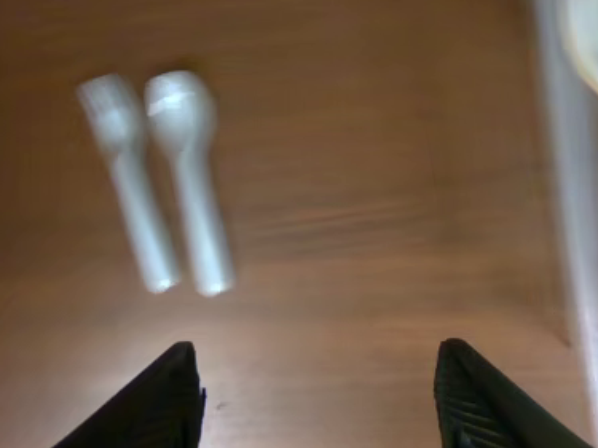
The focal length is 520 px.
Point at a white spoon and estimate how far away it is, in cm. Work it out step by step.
Location: (182, 110)
Edge pixels: (173, 71), (217, 293)
Span in pixels = sqrt((217 - 173)^2 + (293 - 71)^2) = 226 px
Real span: about 16.2 cm
Depth = focal length * real span / span in pixels = 520 * 16.2 / 226 = 37.3 cm
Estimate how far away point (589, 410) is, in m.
0.350
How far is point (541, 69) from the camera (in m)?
0.314
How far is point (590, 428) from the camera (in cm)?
35.2
